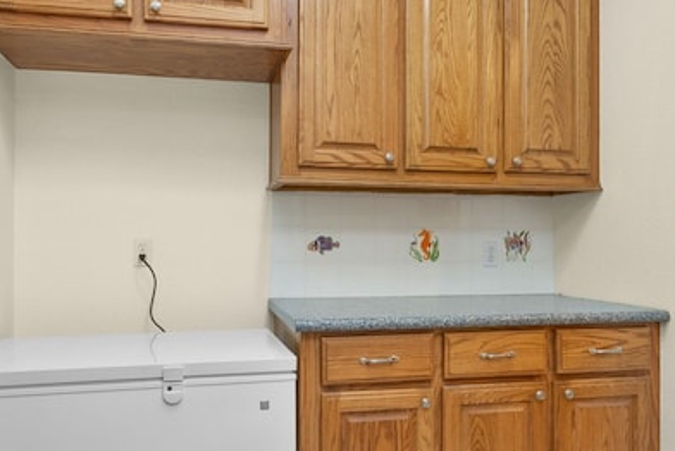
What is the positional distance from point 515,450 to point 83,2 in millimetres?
1935

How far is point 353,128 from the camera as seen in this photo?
2093 millimetres

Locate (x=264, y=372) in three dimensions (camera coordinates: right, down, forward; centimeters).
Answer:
(-20, 40, 161)

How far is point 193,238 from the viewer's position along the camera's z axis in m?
2.24

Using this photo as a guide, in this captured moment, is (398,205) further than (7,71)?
Yes

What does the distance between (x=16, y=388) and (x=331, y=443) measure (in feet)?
2.90

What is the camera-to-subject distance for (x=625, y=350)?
2.03 m

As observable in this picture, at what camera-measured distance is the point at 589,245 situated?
7.94 feet

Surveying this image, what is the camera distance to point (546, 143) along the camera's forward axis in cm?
228

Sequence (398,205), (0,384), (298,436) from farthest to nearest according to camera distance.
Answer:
1. (398,205)
2. (298,436)
3. (0,384)

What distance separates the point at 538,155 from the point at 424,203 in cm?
48

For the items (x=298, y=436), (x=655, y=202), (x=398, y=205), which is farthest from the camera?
(x=398, y=205)

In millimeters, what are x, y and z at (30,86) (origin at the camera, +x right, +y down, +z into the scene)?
(-1102, -495, 2125)

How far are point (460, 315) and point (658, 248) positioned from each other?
2.43ft

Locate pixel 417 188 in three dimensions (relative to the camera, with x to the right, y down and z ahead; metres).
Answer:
(0.29, -0.14, 2.23)

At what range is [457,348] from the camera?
189 cm

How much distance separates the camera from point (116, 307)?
7.09 ft

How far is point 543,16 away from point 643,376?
4.38 feet

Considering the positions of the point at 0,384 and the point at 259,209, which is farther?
the point at 259,209

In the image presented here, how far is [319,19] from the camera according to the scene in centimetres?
206

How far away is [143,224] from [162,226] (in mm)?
69

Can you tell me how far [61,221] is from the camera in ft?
6.98
